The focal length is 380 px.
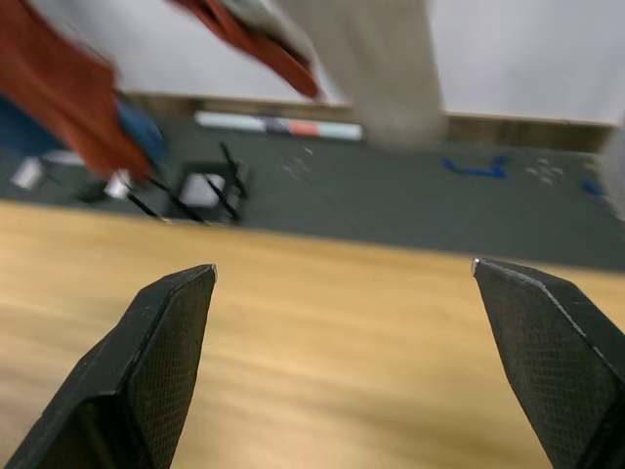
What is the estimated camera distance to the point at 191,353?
86mm

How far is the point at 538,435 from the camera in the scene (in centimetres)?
7.6

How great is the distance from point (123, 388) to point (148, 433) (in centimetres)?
1.1

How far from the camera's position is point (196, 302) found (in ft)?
0.289

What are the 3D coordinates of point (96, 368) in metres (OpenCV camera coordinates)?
(-0.034, 0.022, 0.060)

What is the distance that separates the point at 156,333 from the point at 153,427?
0.016 metres

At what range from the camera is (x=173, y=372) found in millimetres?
72

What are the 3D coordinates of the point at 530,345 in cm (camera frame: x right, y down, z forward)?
(4.4, 2.3, 7.7)

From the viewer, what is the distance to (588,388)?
61mm

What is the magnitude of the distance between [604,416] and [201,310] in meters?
0.082

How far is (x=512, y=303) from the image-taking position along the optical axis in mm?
85

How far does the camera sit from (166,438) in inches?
2.72

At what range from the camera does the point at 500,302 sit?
0.090 m

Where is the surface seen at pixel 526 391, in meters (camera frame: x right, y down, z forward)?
(0.045, 0.034, 0.079)

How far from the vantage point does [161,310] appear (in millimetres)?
70
